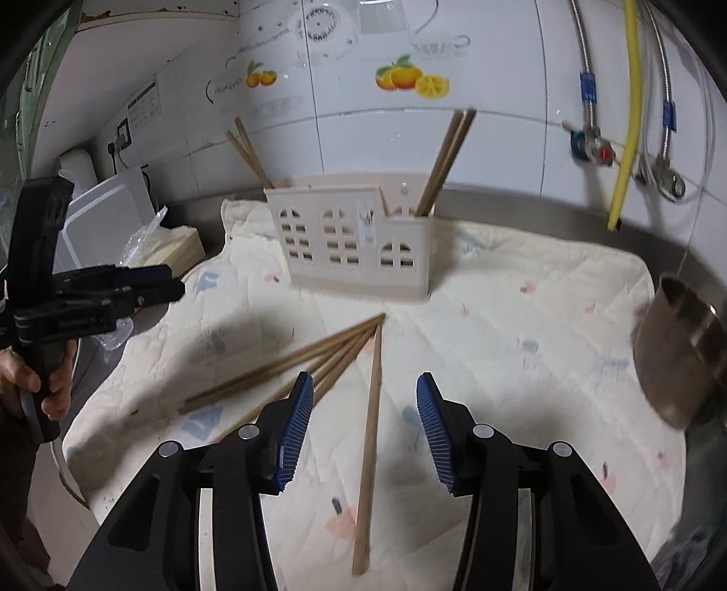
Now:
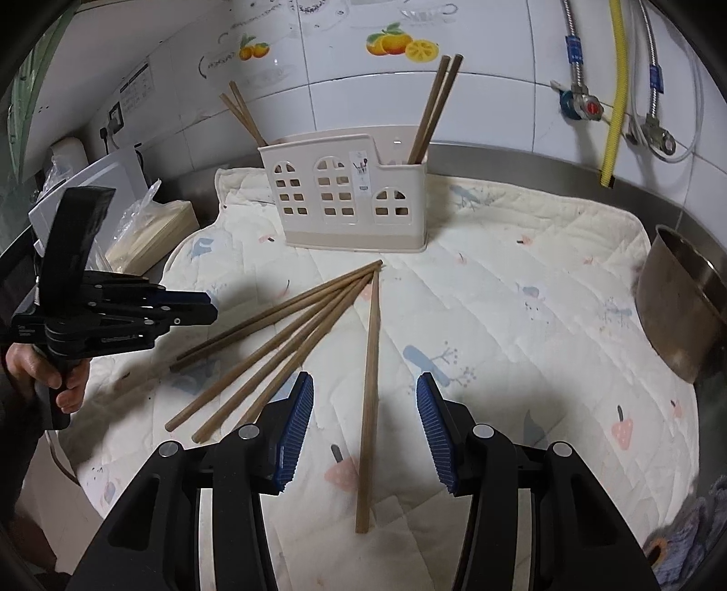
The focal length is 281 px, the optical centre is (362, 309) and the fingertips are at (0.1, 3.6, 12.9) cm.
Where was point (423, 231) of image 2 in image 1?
[427, 281]
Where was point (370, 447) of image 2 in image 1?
[368, 499]
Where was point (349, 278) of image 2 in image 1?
[353, 331]
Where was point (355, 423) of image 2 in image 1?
[354, 478]
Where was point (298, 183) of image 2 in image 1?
[304, 229]
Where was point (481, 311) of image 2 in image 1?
[480, 370]
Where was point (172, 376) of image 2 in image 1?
[180, 419]
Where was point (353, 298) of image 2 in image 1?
[356, 352]
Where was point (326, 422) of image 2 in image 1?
[327, 476]
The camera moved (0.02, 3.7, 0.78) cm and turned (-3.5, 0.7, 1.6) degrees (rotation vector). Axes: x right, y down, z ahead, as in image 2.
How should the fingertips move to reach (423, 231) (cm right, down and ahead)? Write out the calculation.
In image 1: (427, 281)
Lens distortion: too large to triangulate
Depth by eye ≈ 31.3 cm
Right of the camera ≈ 7.1 cm
Down from the camera ≈ -9.1 cm
From the fingertips = (right, down, depth) − fingertips = (7.1, -9.1, 31.3) − (0.1, 3.6, 12.9) = (7.0, -12.7, 18.4) cm
Between the fingers? no
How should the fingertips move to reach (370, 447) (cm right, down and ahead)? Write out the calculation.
In image 1: (368, 499)
Lens distortion: too large to triangulate
Depth by eye ≈ 16.5 cm
Right of the camera ≈ 0.5 cm
Down from the camera ≈ 8.9 cm
From the fingertips = (right, down, depth) − fingertips = (0.5, 8.9, 16.5) − (0.1, 3.6, 12.9) = (0.4, 5.3, 3.6) cm
Between the fingers? no
